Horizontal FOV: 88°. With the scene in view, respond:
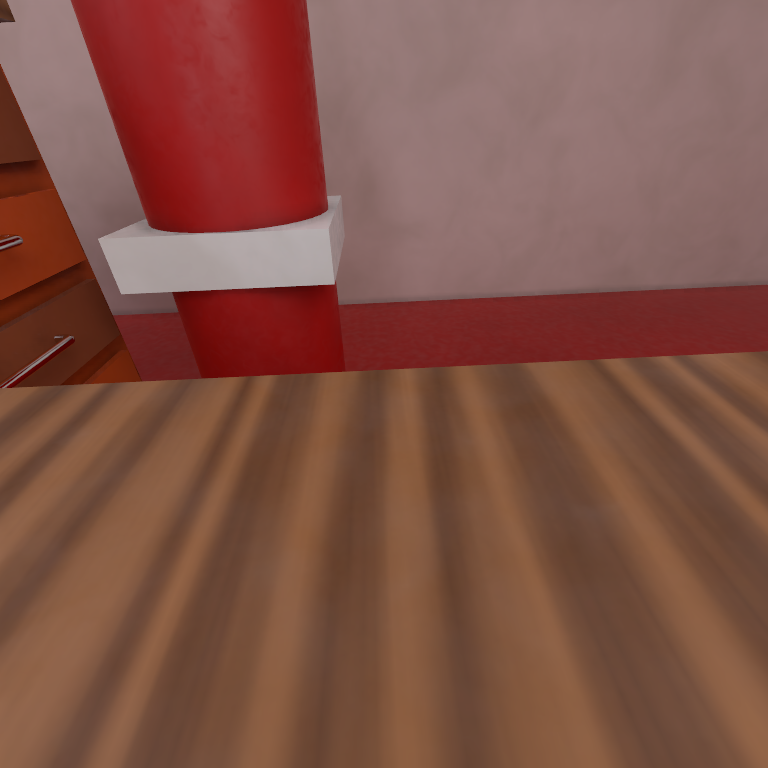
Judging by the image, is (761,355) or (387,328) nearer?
(761,355)

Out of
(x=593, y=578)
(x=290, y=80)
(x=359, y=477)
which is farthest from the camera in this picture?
(x=290, y=80)

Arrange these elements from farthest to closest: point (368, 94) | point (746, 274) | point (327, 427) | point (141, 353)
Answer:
point (746, 274)
point (141, 353)
point (368, 94)
point (327, 427)

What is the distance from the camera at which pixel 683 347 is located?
78.38 inches

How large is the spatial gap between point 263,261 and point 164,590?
795mm

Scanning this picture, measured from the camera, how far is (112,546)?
182 mm

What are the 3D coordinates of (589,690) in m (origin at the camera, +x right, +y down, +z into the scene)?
(0.068, 0.101, 0.130)

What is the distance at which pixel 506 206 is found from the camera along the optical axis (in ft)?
7.647

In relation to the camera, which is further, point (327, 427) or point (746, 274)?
point (746, 274)

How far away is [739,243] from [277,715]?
3444 mm

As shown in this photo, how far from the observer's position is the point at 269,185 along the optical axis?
2.682ft

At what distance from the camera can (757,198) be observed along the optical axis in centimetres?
235.3

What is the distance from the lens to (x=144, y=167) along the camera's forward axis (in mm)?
791

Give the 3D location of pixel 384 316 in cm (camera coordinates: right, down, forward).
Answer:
(0.3, -41.9, 244.5)

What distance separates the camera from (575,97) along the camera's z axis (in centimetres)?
205.1

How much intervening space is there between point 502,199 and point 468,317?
27.86 inches

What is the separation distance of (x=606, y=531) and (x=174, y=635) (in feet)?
0.606

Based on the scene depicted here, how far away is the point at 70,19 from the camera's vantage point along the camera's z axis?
1.823 metres

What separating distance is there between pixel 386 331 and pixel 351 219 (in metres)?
0.711

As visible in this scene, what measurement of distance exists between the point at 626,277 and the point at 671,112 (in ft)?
2.948

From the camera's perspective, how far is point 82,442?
24.4 cm

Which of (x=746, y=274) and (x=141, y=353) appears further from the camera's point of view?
(x=746, y=274)

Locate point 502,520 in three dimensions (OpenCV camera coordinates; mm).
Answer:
(56, 64, 186)
